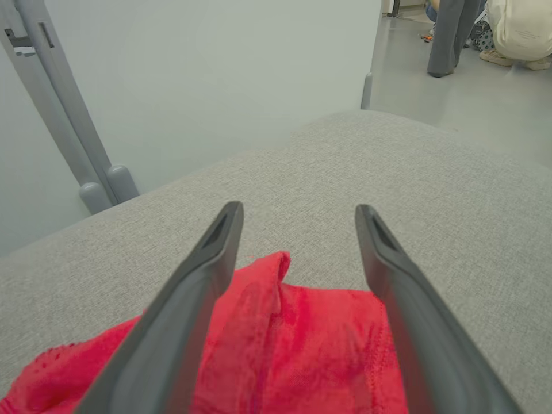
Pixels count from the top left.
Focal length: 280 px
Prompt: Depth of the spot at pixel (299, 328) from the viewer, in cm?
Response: 15.0 cm

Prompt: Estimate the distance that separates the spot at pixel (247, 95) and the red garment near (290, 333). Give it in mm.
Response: 647 mm

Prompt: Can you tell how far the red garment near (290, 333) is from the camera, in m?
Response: 0.148 m

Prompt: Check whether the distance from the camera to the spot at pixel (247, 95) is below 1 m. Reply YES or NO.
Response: YES

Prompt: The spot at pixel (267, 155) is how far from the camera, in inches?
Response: 14.1 in

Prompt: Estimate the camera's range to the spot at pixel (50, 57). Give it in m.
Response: 0.410 m

